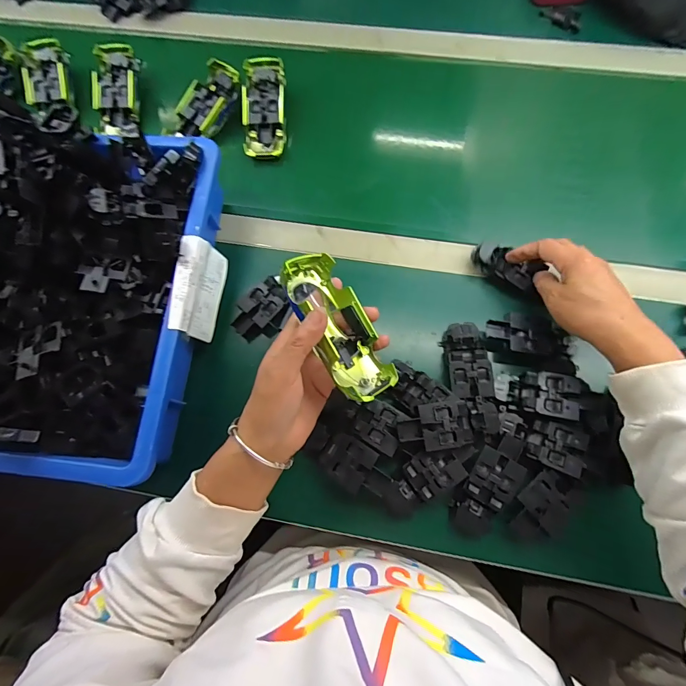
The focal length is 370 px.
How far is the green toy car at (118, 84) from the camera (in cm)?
52.0
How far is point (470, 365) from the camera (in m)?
0.381
